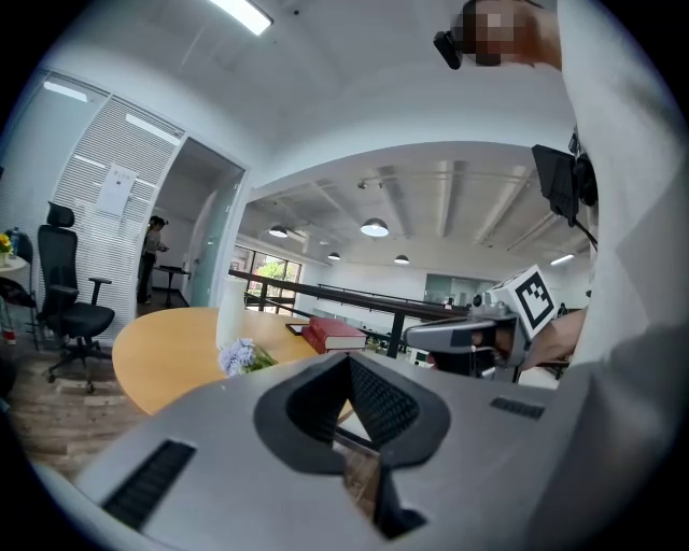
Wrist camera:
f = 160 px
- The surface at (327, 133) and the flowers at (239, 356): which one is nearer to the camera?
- the flowers at (239, 356)
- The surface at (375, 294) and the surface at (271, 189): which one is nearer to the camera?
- the surface at (271, 189)
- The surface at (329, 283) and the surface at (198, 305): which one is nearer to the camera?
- the surface at (198, 305)
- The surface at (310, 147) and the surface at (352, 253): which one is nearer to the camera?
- the surface at (310, 147)
